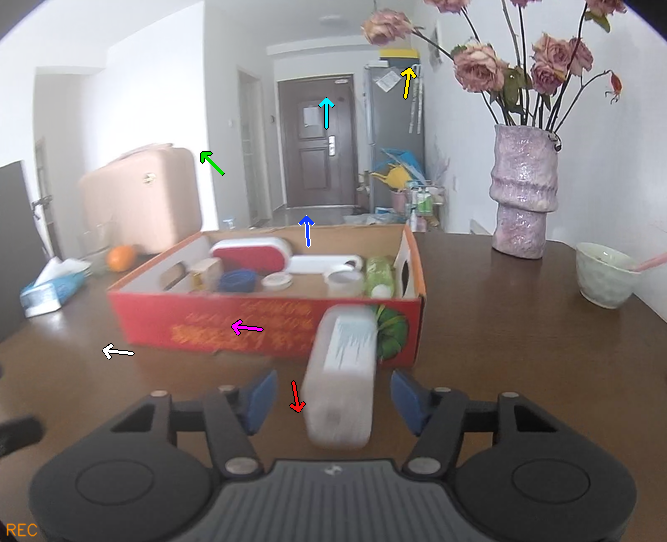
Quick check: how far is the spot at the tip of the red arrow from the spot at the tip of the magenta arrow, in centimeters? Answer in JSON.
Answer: {"estimate_cm": 9.4}
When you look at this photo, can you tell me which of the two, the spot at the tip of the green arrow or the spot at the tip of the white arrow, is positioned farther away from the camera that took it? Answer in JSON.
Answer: {"estimate": "spot at the tip of the green arrow"}
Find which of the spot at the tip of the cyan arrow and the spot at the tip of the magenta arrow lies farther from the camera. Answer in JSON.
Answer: {"estimate": "spot at the tip of the cyan arrow"}
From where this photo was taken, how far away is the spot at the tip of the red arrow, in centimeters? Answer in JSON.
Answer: {"estimate_cm": 21.5}
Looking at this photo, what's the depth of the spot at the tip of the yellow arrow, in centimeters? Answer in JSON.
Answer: {"estimate_cm": 247.7}
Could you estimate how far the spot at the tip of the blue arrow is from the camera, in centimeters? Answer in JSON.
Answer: {"estimate_cm": 421.4}
